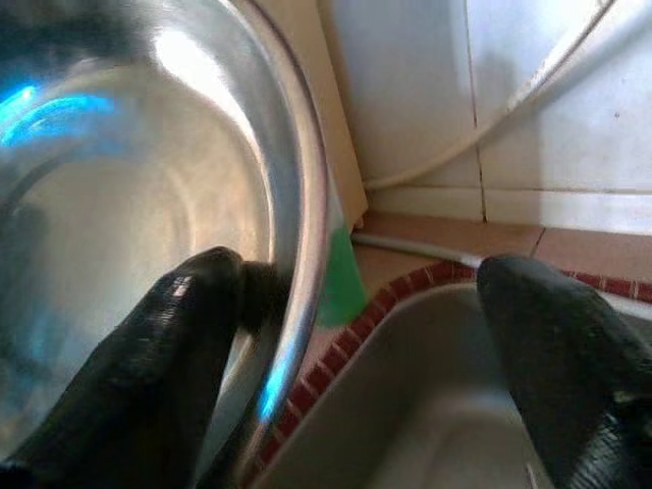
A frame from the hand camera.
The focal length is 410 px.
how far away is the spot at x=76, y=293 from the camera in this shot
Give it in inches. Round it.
5 inches.

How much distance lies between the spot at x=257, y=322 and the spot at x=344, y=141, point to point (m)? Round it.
0.35 metres.

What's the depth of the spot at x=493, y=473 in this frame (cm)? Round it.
35 centimetres.

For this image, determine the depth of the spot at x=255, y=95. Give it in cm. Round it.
11 centimetres.

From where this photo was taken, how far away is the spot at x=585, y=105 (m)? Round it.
0.31 metres.

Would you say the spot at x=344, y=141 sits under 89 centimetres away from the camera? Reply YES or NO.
YES.

